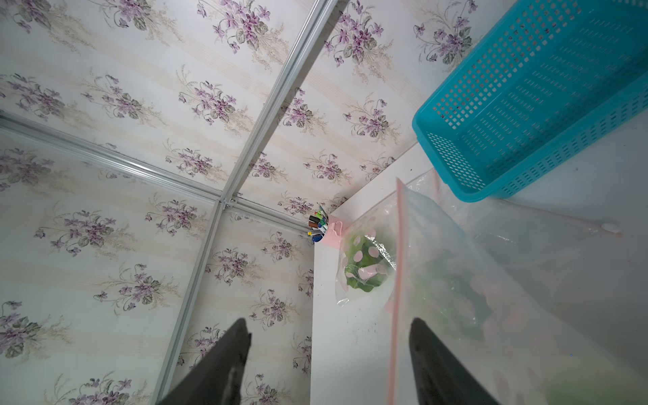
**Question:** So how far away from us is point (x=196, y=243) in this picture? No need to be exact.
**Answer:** 0.75 meters

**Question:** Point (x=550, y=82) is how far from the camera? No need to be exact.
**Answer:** 0.41 meters

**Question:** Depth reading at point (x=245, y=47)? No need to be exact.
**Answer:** 0.51 meters

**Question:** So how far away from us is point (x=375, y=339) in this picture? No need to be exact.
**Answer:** 0.54 meters

